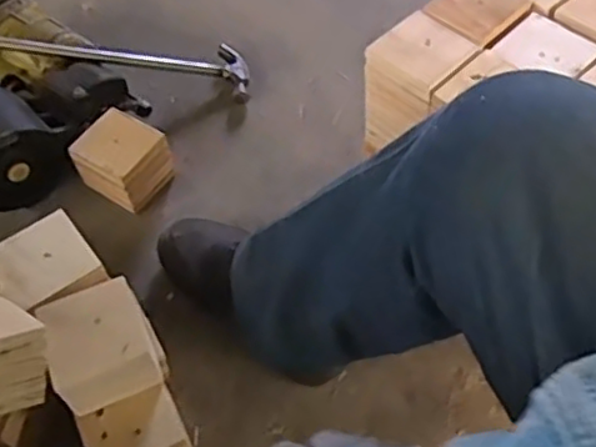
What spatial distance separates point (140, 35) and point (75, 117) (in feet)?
0.773

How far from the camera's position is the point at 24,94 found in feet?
3.497

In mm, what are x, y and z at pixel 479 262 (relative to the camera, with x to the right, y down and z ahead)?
(111, 24, 451)

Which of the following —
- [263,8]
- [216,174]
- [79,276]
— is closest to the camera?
[79,276]

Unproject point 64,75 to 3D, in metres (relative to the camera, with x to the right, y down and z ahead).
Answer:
(-0.316, -0.201, 1.026)

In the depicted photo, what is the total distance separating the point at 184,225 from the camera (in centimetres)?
93.7

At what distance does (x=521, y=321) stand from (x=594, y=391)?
0.302 ft

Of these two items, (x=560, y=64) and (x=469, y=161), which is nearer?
(x=469, y=161)

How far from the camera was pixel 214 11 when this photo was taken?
1.197 metres

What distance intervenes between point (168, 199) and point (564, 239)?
0.709 m

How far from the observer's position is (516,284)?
0.422m

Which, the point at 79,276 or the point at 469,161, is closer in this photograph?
the point at 469,161

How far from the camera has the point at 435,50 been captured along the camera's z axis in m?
0.809

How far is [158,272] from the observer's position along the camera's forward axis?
970 millimetres

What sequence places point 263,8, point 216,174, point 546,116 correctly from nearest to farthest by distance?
point 546,116, point 216,174, point 263,8

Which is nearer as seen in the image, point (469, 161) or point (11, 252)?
point (469, 161)

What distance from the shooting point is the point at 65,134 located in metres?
0.984

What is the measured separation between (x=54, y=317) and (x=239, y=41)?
1.901ft

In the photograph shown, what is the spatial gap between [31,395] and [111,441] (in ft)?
0.309

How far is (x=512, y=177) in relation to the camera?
420 millimetres

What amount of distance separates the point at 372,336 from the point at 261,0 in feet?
2.409

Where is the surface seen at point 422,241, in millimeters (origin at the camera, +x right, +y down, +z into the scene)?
(85, 12, 502)

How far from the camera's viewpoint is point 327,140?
1.057 m
